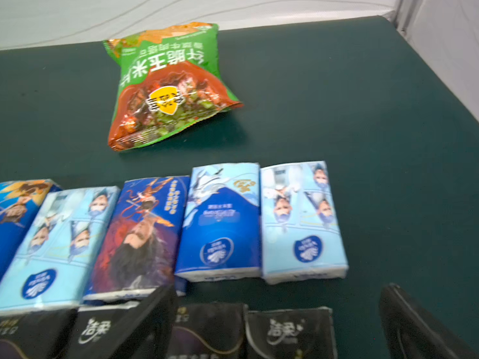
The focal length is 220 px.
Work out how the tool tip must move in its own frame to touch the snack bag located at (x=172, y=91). left 9.5cm / up 6.4cm / forward 16.0cm
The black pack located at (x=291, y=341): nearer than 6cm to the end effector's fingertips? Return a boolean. true
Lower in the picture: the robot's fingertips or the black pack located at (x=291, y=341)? the black pack located at (x=291, y=341)
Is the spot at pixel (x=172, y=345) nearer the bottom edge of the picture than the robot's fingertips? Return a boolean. true
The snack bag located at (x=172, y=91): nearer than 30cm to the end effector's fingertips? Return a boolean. true
